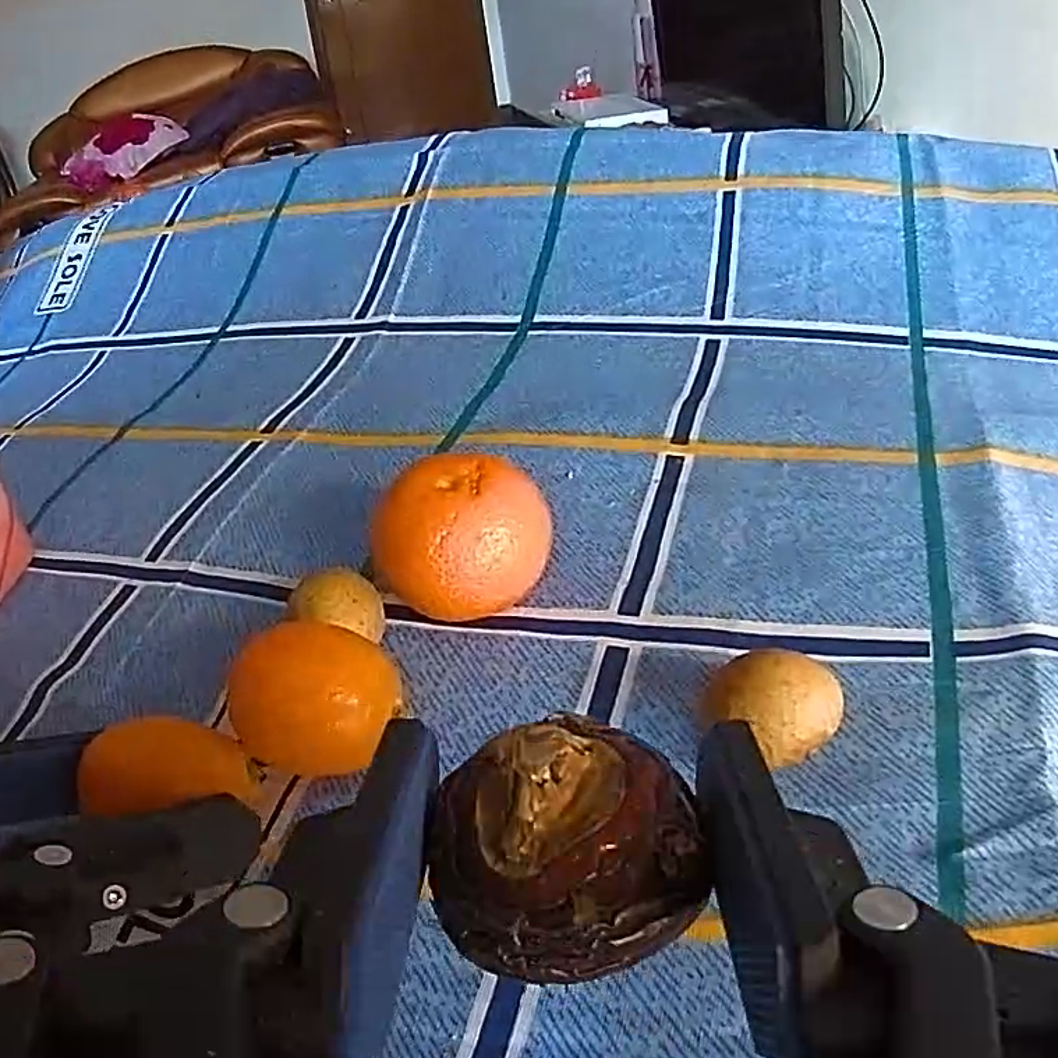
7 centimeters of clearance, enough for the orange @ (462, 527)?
Yes
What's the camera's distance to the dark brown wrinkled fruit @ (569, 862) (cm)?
9.4
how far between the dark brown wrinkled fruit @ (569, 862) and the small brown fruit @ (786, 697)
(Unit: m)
0.080
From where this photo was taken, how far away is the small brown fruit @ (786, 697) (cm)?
16.1
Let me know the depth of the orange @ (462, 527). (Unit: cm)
20.5
